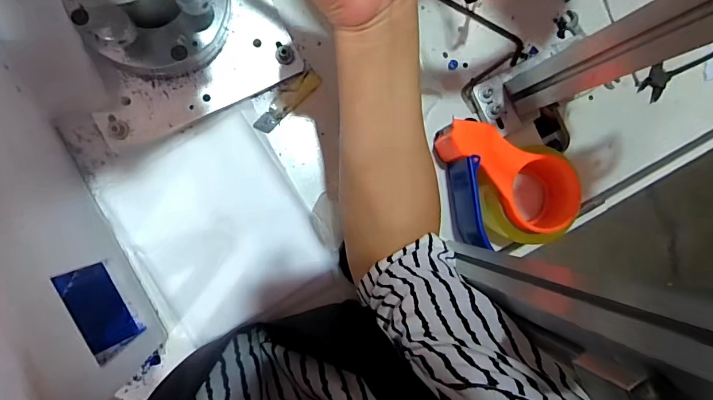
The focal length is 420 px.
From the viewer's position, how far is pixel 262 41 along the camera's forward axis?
0.436 meters

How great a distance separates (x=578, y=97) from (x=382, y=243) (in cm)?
32.5

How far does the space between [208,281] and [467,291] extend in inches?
10.49

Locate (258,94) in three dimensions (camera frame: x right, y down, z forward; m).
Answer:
(-0.102, -0.111, 0.442)

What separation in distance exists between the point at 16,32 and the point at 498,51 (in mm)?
495

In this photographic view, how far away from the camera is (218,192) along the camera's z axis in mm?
435

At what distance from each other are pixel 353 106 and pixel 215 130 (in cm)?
19.4

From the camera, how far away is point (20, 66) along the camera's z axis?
0.397 meters

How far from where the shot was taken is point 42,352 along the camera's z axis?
0.253m

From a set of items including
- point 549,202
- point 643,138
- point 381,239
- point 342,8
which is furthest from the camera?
point 643,138

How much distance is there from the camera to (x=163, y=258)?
16.78 inches

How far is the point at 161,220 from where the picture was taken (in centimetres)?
42.6

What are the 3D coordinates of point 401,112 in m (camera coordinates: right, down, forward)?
(0.033, -0.065, 0.313)

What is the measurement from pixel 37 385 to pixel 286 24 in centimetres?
36.9

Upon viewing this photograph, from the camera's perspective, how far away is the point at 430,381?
262 millimetres

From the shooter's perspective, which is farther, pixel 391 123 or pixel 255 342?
pixel 255 342

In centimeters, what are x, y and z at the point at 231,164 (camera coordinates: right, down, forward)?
(-12.9, -3.6, 43.8)

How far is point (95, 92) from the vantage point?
1.317 feet

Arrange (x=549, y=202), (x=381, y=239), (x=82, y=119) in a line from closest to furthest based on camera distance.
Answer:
1. (x=381, y=239)
2. (x=82, y=119)
3. (x=549, y=202)

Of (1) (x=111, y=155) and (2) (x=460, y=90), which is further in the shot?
(2) (x=460, y=90)

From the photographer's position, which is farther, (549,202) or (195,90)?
(549,202)

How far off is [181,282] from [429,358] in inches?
10.79

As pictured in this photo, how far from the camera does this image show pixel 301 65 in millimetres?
442
